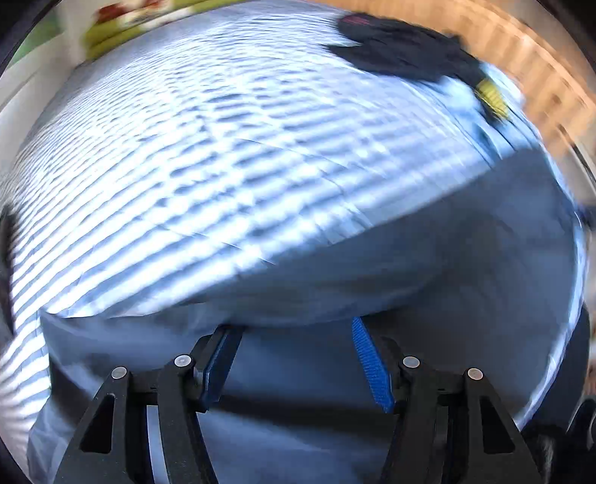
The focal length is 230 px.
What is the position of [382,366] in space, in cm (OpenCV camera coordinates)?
(3.0, 4.4, 7.1)

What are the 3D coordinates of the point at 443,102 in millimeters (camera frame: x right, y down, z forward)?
(189, -185, 219)

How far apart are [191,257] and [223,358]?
72 millimetres

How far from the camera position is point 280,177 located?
6.15 inches

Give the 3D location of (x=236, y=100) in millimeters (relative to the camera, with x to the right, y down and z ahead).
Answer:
(-61, -142, 195)

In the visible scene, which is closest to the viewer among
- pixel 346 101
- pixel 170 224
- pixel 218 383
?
pixel 218 383

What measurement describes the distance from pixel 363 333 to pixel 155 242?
13.8 centimetres

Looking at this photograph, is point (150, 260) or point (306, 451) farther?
point (150, 260)

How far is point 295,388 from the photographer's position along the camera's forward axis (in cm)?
10.7

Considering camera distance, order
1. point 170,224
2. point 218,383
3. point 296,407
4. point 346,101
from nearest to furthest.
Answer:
point 218,383
point 296,407
point 170,224
point 346,101

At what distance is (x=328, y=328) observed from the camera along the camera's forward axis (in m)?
0.122

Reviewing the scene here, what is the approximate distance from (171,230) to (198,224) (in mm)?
21

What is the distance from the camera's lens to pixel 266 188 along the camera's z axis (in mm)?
152

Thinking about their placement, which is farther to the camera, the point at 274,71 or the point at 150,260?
the point at 274,71

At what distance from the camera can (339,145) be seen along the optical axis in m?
0.171

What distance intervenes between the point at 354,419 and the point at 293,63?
1.162 ft

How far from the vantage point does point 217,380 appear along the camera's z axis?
0.071 metres

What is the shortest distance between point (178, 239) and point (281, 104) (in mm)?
152

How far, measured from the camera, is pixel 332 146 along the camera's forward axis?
17.0 cm

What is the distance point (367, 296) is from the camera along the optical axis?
0.389 feet

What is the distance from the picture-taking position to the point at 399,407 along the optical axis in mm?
55

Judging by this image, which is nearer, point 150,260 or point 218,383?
point 218,383

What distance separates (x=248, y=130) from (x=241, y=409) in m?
0.200
